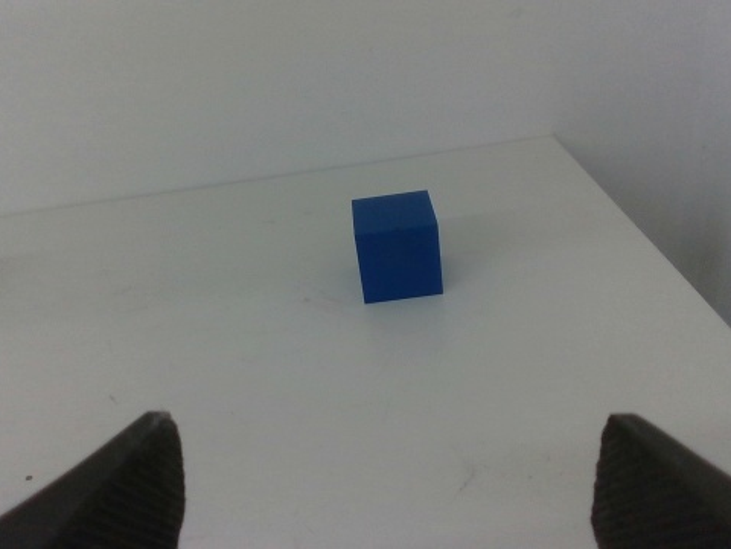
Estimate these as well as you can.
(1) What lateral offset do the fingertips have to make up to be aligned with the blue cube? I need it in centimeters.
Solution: 1.7 centimeters to the right
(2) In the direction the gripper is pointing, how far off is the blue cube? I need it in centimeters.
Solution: ~29.1 centimeters
